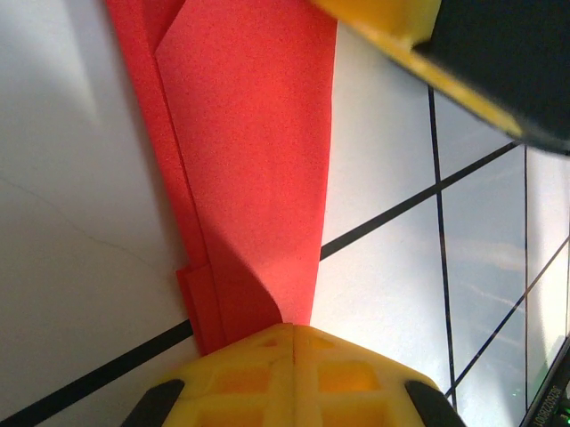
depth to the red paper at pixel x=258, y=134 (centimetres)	8.2
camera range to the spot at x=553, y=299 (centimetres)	27.2
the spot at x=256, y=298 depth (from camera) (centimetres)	8.6
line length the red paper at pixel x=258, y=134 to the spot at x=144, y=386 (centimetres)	6.0
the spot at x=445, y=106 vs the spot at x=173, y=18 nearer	spot at x=173, y=18
